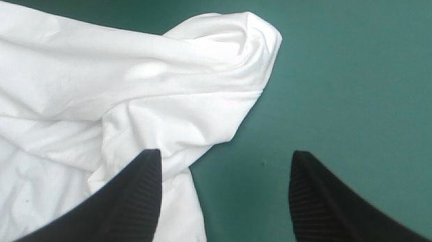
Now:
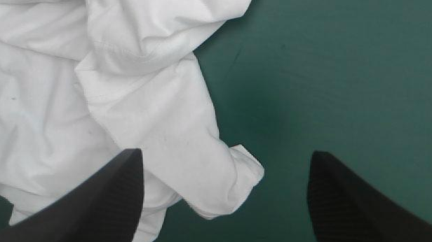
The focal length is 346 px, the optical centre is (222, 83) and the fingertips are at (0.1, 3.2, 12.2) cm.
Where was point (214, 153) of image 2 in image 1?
out of view
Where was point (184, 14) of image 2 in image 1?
[183, 139]
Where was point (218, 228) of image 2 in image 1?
out of view
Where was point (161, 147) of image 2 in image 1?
out of view
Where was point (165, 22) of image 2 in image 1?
[168, 145]
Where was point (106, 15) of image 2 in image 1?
[119, 136]
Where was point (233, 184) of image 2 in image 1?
out of view
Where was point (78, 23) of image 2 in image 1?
[93, 139]
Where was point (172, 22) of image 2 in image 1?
[173, 145]
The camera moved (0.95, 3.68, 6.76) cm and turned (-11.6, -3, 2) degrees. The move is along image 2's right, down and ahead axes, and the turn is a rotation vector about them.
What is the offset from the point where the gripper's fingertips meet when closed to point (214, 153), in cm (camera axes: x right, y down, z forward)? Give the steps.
Same point in image 1: out of view, so can't triangulate
Estimated depth: about 25.0 cm
Right of the camera = (x - centre x) * depth / focal length = (214 - 222) * 25.0 / 346 = -0.6 cm
Down from the camera = (y - centre y) * depth / focal length = (153 - 83) * 25.0 / 346 = 5.1 cm
From the fingertips = (right, down, depth) - fingertips = (-0.6, 5.1, 25.0) - (0.1, 3.2, 12.2) = (-0.7, 1.9, 12.8) cm
Is that point where the fingertips would close? no
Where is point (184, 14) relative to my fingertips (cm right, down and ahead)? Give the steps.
Same point in image 1: (183, 139)
Lens distortion: small
Corrected for the turn = (183, 139) rotated by (11.6, 3, -2) degrees = (202, 69)
Shift in y = 69 - 14 = 55 px
Pixels from centre = 69 - 83 = -14 px
Depth = (focal length * move down - pixels from centre * move ahead) / shift = (346 * 3.68 - (-14) * 6.76) / 55 = (1273.28 - (-94.64)) / 55 = 1367.92 / 55 = 24.9 cm
Right of the camera = (x - centre x) * depth / focal length = (184 - 222) * 24.9 / 346 = -2.7 cm
Down from the camera = (y - centre y) * depth / focal length = (14 - 83) * 24.9 / 346 = -5.0 cm
From the fingertips = (right, down, depth) - fingertips = (-2.7, -5.0, 24.9) - (0.1, 3.2, 12.2) = (-2.8, -8.2, 12.7) cm
Is that point where the fingertips would close? no
